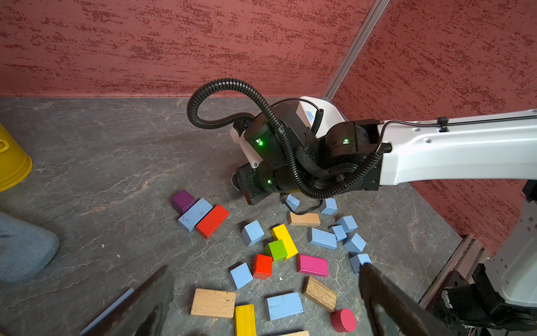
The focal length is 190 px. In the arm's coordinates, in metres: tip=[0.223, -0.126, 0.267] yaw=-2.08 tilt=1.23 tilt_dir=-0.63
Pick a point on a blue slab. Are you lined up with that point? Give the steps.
Blue slab: pixel (321, 238)
Spot straight below the gripper: (211, 325)
Gap right in the picture ≈ 0.209 m
Gap up in the picture ≈ 0.143 m
Picture right, in the arm's axes = (cos(yaw), sin(yaw)) = (cos(-2.08), sin(-2.08)) = (-0.487, -0.873)
Picture up, in the arm's axes = (-sin(yaw), cos(yaw)) = (0.873, -0.487)
Move = gap right × picture right + gap up × picture up = 0.209 × (-0.487, -0.873) + 0.143 × (0.873, -0.487) = (0.023, -0.252) m
Target = tip + move = (0.223, -0.126) + (0.023, -0.252) = (0.246, -0.378) m
Length of the move = √(0.023² + (-0.252)²) = 0.253 m
Lined up (within 0.02 m)? 0.253 ≥ 0.02, so no
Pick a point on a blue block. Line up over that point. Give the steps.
Blue block: pixel (284, 306)
Spot straight below the gripper: (211, 325)
Gap right in the picture ≈ 0.111 m
Gap up in the picture ≈ 0.024 m
Picture right, in the arm's axes = (cos(yaw), sin(yaw)) = (cos(-2.08), sin(-2.08)) = (-0.487, -0.873)
Picture up, in the arm's axes = (-sin(yaw), cos(yaw)) = (0.873, -0.487)
Move = gap right × picture right + gap up × picture up = 0.111 × (-0.487, -0.873) + 0.024 × (0.873, -0.487) = (-0.033, -0.109) m
Target = tip + move = (0.223, -0.126) + (-0.033, -0.109) = (0.190, -0.235) m
Length of the move = √((-0.033)² + (-0.109)²) = 0.114 m
Lined up before the move (within 0.02 m)? 0.114 ≥ 0.02, so no
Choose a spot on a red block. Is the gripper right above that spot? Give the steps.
Red block: pixel (215, 217)
Spot straight below the gripper: (211, 325)
Gap right in the picture ≈ -0.023 m (measured parallel to the ground, though from here the point appears right of the landing spot)
Gap up in the picture ≈ 0.152 m
Picture right, in the arm's axes = (cos(yaw), sin(yaw)) = (cos(-2.08), sin(-2.08)) = (-0.487, -0.873)
Picture up, in the arm's axes = (-sin(yaw), cos(yaw)) = (0.873, -0.487)
Move = gap right × picture right + gap up × picture up = -0.023 × (-0.487, -0.873) + 0.152 × (0.873, -0.487) = (0.144, -0.054) m
Target = tip + move = (0.223, -0.126) + (0.144, -0.054) = (0.367, -0.180) m
Length of the move = √(0.144² + (-0.054)²) = 0.154 m
Lined up (within 0.02 m)? 0.154 ≥ 0.02, so no
